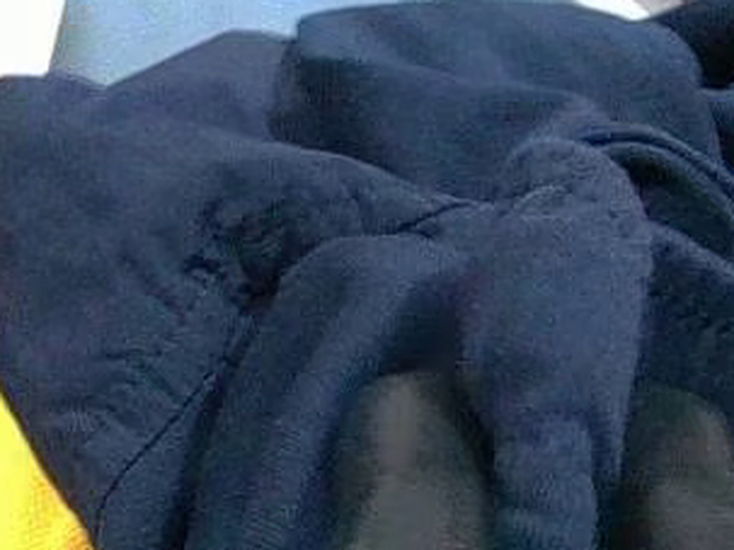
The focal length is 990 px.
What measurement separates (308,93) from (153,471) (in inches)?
3.21

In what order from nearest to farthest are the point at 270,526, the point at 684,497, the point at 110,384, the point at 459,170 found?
1. the point at 684,497
2. the point at 270,526
3. the point at 110,384
4. the point at 459,170

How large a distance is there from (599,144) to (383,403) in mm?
80

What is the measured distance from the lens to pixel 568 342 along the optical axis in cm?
7.9

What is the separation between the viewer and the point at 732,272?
10.5cm

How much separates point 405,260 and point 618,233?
0.086 feet

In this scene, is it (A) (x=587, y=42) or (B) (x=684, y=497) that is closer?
(B) (x=684, y=497)

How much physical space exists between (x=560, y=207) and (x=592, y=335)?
0.88 inches

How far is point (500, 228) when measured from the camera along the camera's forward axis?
0.10 metres

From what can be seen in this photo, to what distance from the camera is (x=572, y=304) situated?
83 millimetres

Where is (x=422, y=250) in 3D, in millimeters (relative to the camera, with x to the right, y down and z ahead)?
(6, -3, 112)

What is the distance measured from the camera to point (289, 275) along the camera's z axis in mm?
118

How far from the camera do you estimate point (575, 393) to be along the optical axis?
7.5cm

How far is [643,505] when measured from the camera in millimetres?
69

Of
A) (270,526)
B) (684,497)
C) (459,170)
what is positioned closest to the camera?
(684,497)

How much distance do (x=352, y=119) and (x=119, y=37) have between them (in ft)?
0.69

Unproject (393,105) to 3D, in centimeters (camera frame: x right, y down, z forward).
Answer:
(0.5, -2.8, 16.7)

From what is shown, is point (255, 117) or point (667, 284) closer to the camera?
point (667, 284)

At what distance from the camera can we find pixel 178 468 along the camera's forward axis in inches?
4.55

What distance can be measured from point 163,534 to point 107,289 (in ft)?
0.11

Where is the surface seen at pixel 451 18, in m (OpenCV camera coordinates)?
(0.017, -0.050, 0.195)

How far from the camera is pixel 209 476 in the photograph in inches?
4.32
